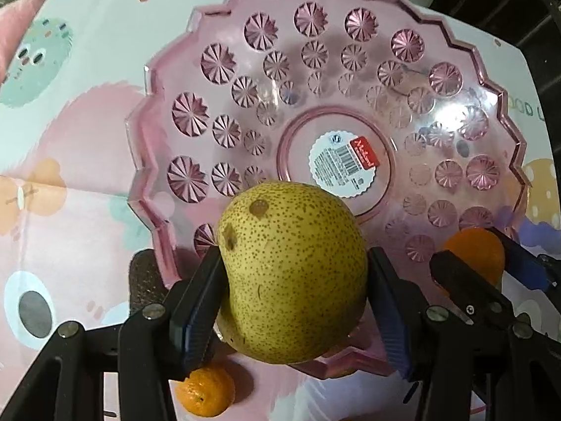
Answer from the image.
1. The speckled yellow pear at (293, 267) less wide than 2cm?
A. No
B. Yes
A
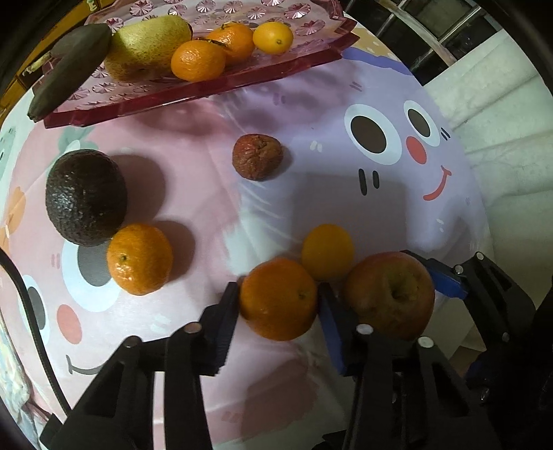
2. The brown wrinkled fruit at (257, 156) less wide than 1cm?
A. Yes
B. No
B
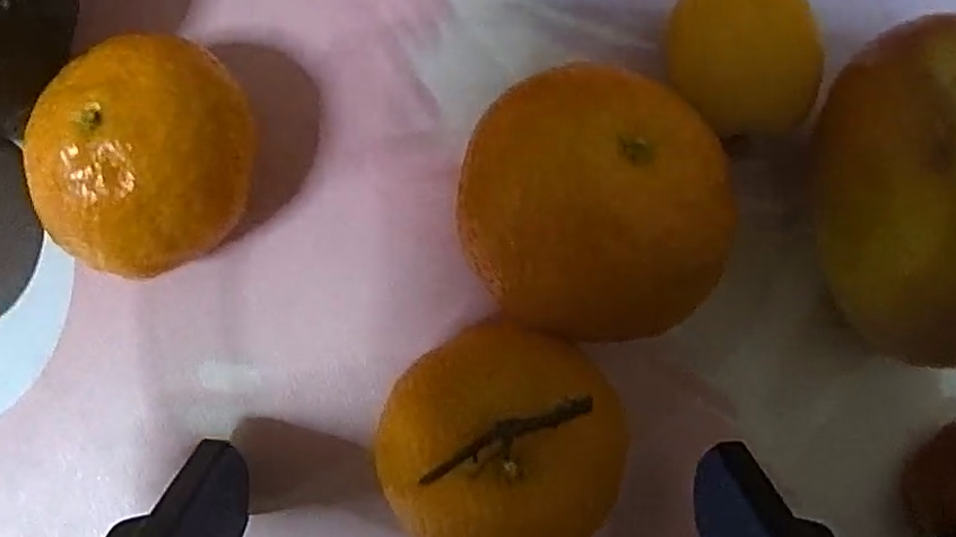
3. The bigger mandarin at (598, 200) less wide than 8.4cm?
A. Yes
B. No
A
